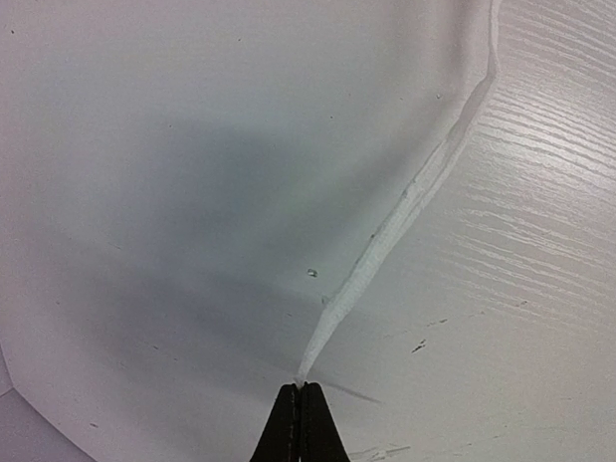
Q: how far the spot at <198, 222> from the spot at <465, 13>
[millimetres] No need to be exact.
A: 158 millimetres.
Q: Taking depth into account, what's the distance between the spot at <420, 387> and the spot at <469, 58> (millimetres)? No need to be exact.
A: 155 millimetres.
Q: Tell me the distance between the spot at <385, 218> and the spot at <271, 47>. [millimetres] No need to be exact.
A: 91 millimetres.
Q: Which is closer to the camera if you compare the spot at <469, 58> and the spot at <198, 222>?
A: The spot at <469, 58>.
Q: What's the camera's distance to the spot at <385, 218> (millimetres)? No need to be exact.
A: 140 millimetres.
Q: i need the depth for the spot at <420, 387>
[millimetres] No need to be exact.
A: 154 millimetres.
Q: Let me know the depth of the spot at <465, 13>. [millimetres] No need to be exact.
A: 110 millimetres.
